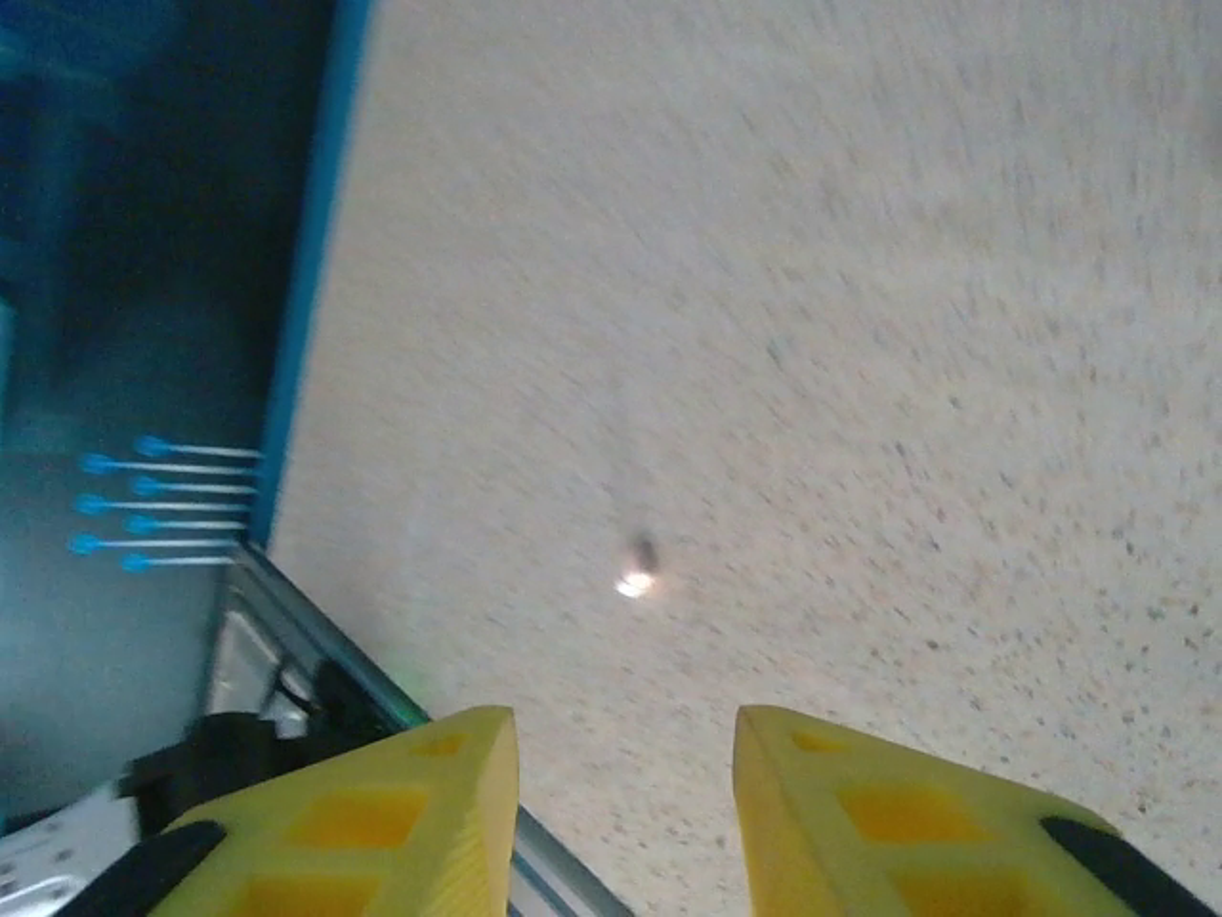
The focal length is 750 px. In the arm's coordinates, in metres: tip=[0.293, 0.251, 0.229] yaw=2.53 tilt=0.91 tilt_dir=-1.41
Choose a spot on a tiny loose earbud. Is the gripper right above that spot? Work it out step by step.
Tiny loose earbud: at (636, 570)
Spot straight below the gripper: (1051, 628)
Gap right in the picture ≈ -0.184 m
Gap up in the picture ≈ 0.022 m
Picture right, in the arm's axes = (cos(yaw), sin(yaw)) = (cos(2.53), sin(2.53)) = (-0.819, 0.574)
Picture up, in the arm's axes = (-sin(yaw), cos(yaw)) = (-0.574, -0.819)
Move = gap right × picture right + gap up × picture up = -0.184 × (-0.819, 0.574) + 0.022 × (-0.574, -0.819) = (0.138, -0.124) m
Goal = tip + move = (0.293, 0.251) + (0.138, -0.124) = (0.431, 0.127) m
Distance to move = √(0.138² + (-0.124)²) = 0.186 m
Lined up (within 0.02 m)? 0.186 ≥ 0.02, so no
